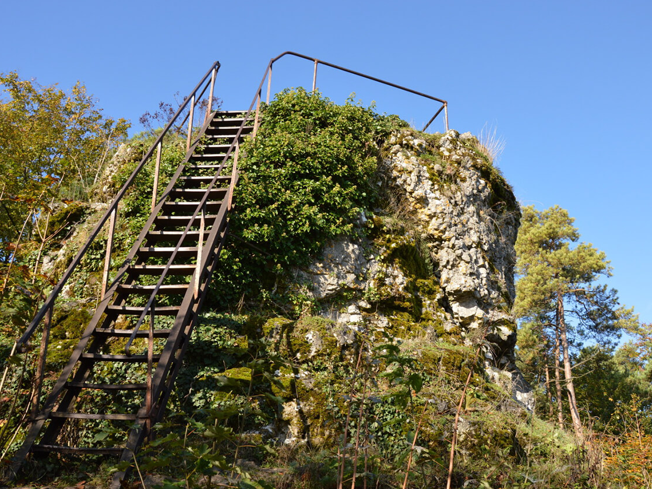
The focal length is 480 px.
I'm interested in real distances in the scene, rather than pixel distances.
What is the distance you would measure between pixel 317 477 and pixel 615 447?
3496 millimetres

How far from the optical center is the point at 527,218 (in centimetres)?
2957

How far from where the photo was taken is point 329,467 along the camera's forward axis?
4.02m

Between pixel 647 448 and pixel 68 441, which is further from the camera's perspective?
pixel 647 448

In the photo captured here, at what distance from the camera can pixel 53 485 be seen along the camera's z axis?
4111 millimetres

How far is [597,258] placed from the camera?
86.2 feet

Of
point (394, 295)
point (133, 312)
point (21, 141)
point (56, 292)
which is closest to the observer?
point (56, 292)

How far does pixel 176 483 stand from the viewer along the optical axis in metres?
2.47

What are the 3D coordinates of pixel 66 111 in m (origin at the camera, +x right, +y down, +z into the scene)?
(-10.99, -5.63, 20.65)

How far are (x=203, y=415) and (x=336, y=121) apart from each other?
21.5 feet

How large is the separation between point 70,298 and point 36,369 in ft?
8.15

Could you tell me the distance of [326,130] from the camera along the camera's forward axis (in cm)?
967

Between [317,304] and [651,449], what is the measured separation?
5.99 meters

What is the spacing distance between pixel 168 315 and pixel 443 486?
12.4 ft

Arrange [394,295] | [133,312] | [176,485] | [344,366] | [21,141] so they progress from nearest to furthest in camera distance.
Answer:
[176,485]
[133,312]
[344,366]
[394,295]
[21,141]

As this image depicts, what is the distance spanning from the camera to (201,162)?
8481 mm

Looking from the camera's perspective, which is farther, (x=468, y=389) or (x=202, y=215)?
(x=468, y=389)

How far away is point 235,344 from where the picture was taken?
20.7ft

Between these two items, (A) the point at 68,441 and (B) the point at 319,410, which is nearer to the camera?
(A) the point at 68,441

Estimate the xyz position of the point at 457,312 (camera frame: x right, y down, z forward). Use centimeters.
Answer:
(253, 131, 912)

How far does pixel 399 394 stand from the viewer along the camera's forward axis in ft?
9.78

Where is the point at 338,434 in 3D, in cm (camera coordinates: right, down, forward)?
(16, 228, 574)

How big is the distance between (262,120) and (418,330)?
5.33m
